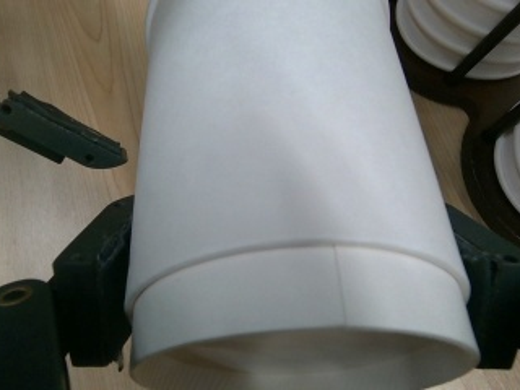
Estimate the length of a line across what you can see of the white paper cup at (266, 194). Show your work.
Real size ≈ 5.9 cm
Edges: (135, 194), (441, 194)
Size in the image = 441 - 135 = 306 px
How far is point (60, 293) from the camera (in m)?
0.064
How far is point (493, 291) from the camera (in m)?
0.065
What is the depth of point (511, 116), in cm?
16.7
